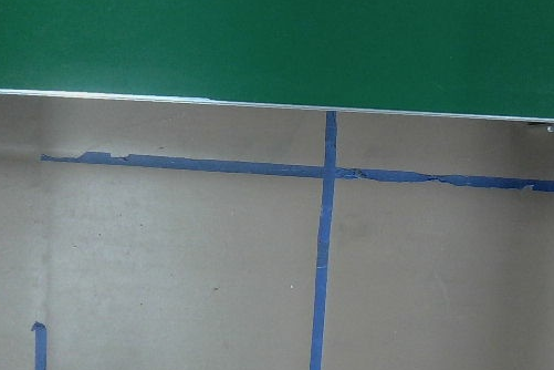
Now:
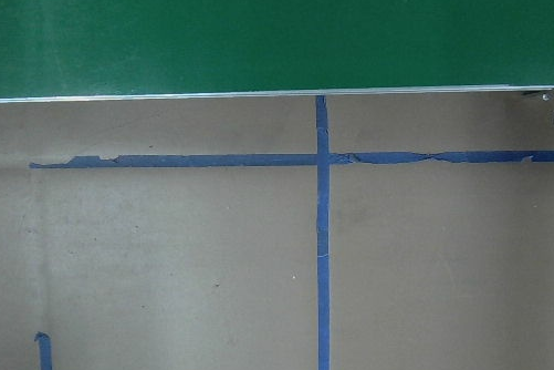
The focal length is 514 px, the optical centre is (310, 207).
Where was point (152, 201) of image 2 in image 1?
[158, 201]
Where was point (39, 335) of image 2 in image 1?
[36, 325]
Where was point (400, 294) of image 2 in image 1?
[395, 310]
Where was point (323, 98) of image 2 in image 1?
[334, 113]
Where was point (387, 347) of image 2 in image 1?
[378, 362]
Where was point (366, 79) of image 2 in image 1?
[378, 99]
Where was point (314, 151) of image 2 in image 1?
[321, 164]
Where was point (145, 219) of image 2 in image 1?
[150, 219]
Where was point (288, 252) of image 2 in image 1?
[288, 261]
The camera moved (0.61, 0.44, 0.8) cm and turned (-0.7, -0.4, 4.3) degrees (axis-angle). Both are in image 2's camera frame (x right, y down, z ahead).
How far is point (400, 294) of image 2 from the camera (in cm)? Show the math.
In image 1: (395, 310)
Lens distortion: small
With the camera's turn undone = (395, 310) rotated by (0.7, 0.4, -4.3) degrees = (406, 297)
Disparity in x = 406 - 400 = 6 px, too small to triangulate
Estimated depth ≈ 46.3 cm
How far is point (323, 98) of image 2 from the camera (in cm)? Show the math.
In image 1: (334, 113)
Lens distortion: small
With the camera's turn undone = (334, 113) rotated by (0.7, 0.4, -4.3) degrees = (330, 105)
Disparity in x = 330 - 323 = 7 px, too small to triangulate
Estimated depth ≈ 43.9 cm
